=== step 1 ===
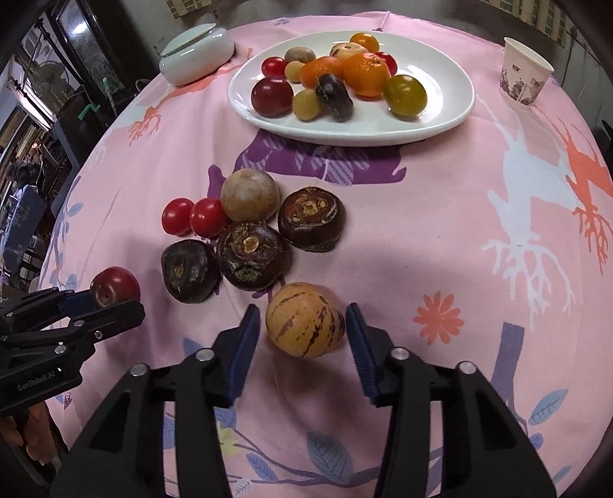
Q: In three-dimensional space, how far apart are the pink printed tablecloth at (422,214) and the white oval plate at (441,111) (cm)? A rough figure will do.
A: Around 12 cm, point to point.
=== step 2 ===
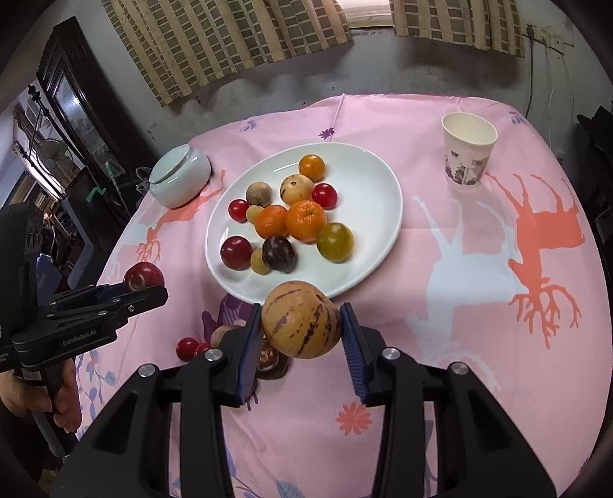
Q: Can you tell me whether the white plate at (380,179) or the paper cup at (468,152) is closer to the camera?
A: the paper cup
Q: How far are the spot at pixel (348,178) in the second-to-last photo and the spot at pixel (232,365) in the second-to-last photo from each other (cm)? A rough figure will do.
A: My estimate is 14 cm.
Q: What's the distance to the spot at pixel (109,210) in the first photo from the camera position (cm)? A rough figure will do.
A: I'd say 22 cm.
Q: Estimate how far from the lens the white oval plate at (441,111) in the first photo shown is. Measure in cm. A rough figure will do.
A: 16 cm.
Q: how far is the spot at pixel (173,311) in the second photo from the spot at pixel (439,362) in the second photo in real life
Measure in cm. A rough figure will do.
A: The distance is about 33 cm.
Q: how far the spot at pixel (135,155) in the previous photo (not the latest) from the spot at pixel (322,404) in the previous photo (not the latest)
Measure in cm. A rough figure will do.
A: Roughly 35 cm in a straight line.
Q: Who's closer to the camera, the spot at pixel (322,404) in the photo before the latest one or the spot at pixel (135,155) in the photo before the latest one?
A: The spot at pixel (322,404) in the photo before the latest one is closer to the camera.
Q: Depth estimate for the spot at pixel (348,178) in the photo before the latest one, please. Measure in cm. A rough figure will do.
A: Maybe 17 cm.
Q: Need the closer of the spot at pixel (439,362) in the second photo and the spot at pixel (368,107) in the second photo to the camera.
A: The spot at pixel (439,362) in the second photo is closest.
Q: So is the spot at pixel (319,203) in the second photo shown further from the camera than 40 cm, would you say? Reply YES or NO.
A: NO.
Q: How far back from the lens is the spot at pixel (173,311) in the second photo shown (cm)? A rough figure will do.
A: Approximately 29 cm.
